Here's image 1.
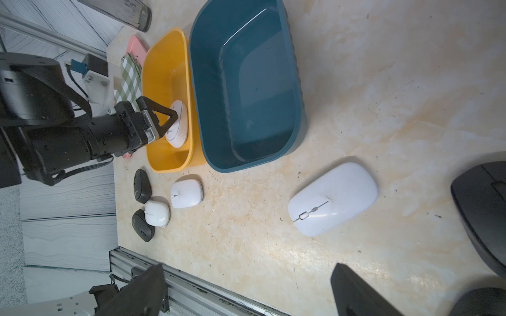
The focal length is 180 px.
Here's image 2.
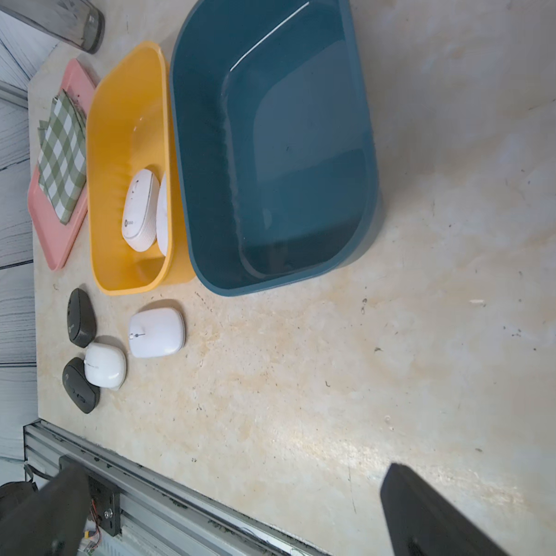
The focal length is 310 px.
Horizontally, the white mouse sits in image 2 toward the left.
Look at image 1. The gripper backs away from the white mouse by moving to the left.
